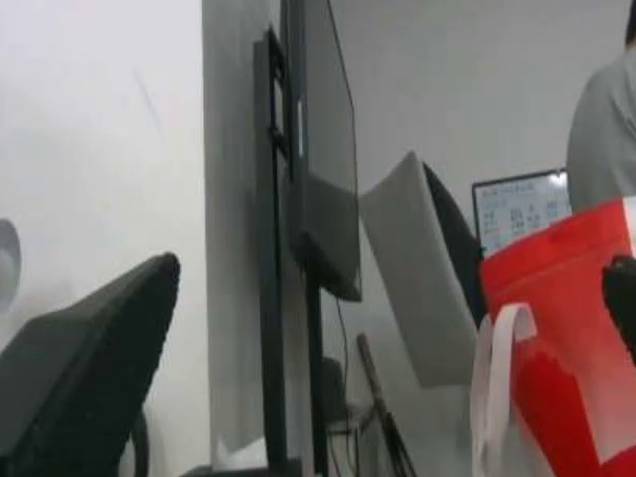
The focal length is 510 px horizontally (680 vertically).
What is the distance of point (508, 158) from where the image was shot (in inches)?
131.25

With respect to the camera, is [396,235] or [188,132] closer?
[188,132]

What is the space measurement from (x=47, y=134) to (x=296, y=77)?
0.585 meters

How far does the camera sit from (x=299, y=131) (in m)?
0.984

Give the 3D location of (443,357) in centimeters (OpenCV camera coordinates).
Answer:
(52.4, 36.9, 205.6)

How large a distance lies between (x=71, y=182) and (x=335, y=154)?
62.2 centimetres

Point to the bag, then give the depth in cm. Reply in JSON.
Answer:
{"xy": [596, 394], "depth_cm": 32.5}

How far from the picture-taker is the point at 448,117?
137.27 inches

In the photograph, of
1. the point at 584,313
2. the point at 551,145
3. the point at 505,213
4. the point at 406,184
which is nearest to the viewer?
the point at 584,313

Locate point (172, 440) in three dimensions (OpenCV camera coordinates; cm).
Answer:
(-28.2, 29.6, 99.1)

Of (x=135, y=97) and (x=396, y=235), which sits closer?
(x=135, y=97)

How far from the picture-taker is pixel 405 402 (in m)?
3.337

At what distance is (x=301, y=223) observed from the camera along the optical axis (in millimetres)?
957

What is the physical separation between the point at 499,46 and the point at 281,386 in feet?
9.854

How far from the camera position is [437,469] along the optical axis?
127.40 inches

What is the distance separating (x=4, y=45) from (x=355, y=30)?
2868 mm

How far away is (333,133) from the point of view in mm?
1297

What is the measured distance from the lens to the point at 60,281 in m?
1.090
